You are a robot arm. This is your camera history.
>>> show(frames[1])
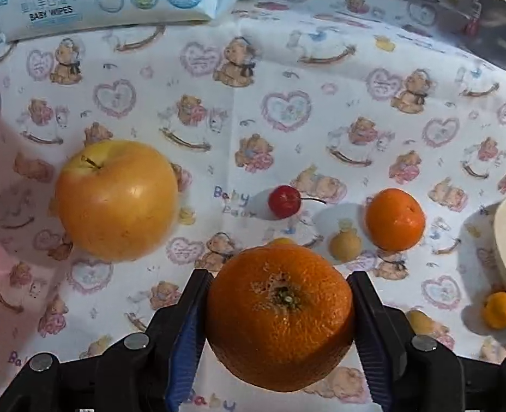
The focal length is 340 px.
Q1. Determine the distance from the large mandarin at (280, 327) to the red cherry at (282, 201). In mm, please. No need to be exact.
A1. 177 mm

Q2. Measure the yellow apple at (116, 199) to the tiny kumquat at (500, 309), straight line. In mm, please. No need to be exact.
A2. 270 mm

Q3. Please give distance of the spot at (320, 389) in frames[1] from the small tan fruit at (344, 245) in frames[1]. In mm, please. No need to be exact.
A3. 104 mm

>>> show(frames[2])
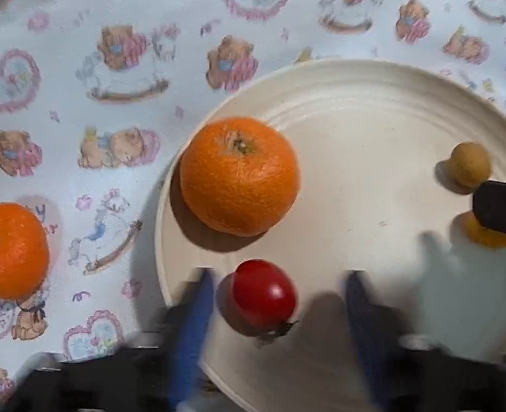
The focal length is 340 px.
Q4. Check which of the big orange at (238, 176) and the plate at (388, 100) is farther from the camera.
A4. The plate

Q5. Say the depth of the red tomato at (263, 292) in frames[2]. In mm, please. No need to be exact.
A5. 119 mm

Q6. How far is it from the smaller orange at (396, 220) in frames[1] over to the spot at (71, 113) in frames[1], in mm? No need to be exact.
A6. 267 mm

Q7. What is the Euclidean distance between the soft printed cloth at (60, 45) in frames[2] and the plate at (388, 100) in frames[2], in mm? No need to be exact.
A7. 180 mm

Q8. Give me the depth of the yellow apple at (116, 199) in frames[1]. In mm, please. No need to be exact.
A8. 186 mm

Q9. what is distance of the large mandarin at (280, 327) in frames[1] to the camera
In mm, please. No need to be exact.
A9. 89 mm

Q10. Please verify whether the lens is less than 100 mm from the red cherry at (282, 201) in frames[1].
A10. No

